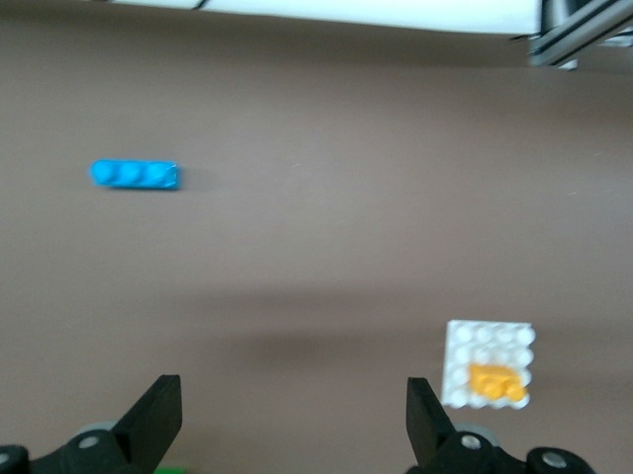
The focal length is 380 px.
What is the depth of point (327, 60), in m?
0.538
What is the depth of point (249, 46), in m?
0.526
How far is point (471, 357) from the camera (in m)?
0.563
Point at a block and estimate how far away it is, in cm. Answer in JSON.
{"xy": [497, 383], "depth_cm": 53.5}
